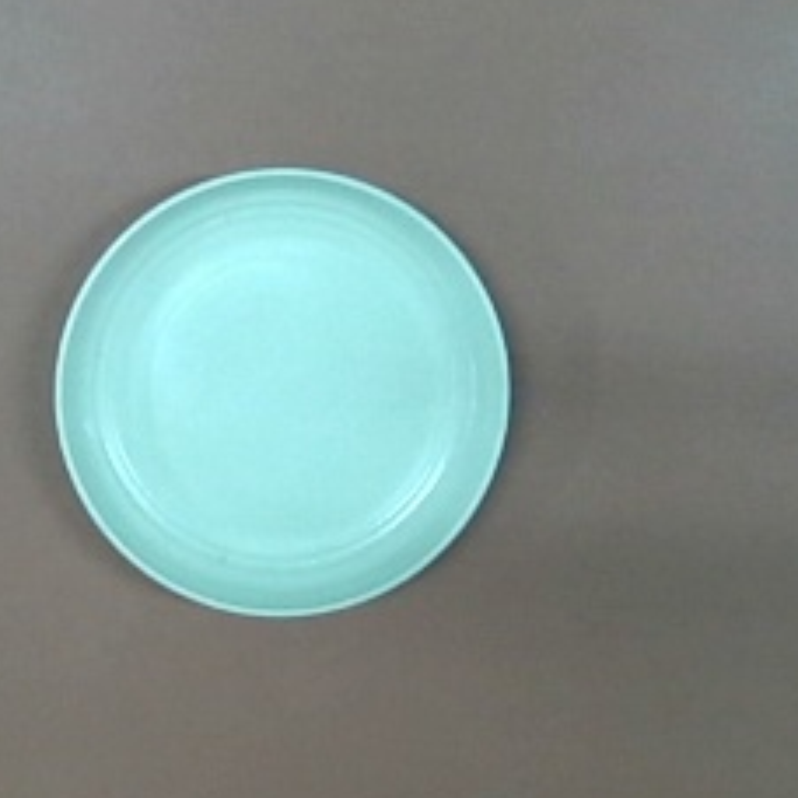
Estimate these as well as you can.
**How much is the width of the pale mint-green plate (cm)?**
around 19.8 centimeters

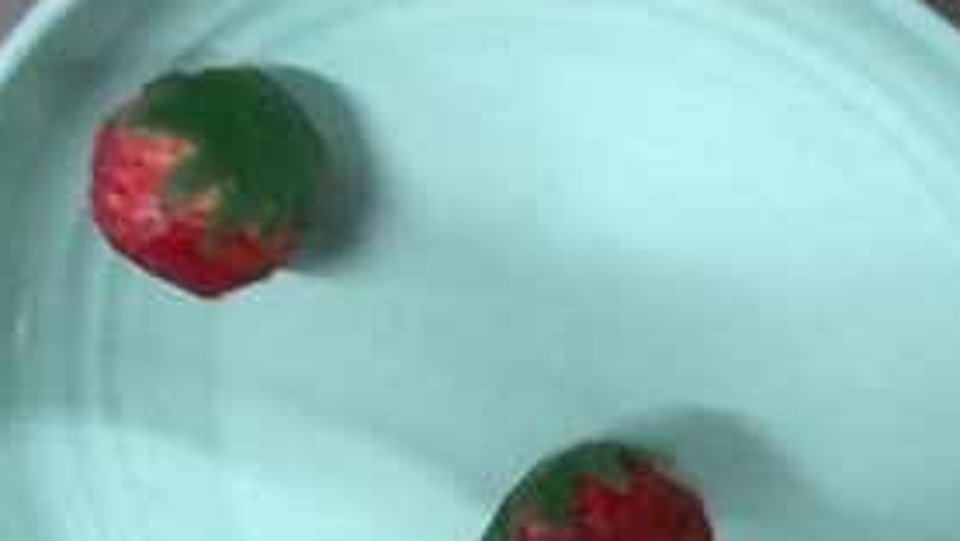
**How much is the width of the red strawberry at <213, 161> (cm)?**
around 2.9 centimeters

